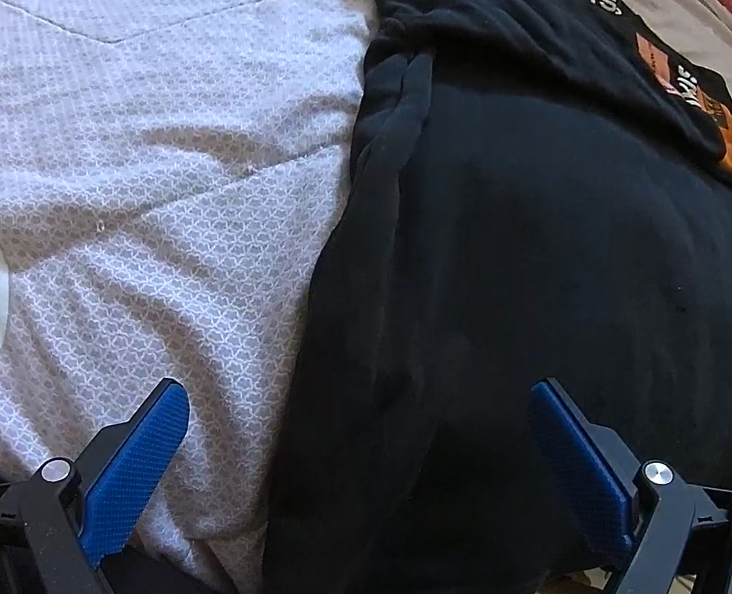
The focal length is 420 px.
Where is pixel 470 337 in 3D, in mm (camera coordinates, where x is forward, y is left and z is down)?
(127, -32, 13)

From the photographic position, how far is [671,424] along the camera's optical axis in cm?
15.0

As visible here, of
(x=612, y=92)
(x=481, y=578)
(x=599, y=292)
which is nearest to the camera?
(x=481, y=578)

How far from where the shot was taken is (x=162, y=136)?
135mm

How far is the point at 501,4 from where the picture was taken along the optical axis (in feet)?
0.597

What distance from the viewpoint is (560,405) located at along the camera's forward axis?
0.094m

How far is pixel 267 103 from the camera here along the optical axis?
5.92 inches

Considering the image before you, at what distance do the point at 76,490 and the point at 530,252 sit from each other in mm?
153

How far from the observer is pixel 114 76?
142mm

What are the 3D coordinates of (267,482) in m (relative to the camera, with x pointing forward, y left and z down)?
(0.115, 0.029, 0.056)

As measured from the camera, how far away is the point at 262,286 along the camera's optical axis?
13.2 cm

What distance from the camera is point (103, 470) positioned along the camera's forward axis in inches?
2.66

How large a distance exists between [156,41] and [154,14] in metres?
0.029

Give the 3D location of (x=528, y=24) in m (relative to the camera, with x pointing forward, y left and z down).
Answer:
(0.185, -0.092, -0.150)

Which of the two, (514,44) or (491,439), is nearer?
(491,439)

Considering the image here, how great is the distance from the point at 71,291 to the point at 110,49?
0.412 feet

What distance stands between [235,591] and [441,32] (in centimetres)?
24.3

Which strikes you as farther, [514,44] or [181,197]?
[514,44]

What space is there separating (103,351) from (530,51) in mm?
231

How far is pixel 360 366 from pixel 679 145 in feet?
0.873

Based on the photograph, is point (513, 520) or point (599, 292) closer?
point (513, 520)

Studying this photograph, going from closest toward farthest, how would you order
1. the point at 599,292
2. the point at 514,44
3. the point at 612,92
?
the point at 599,292 → the point at 514,44 → the point at 612,92

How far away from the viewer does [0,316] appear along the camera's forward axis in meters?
0.102
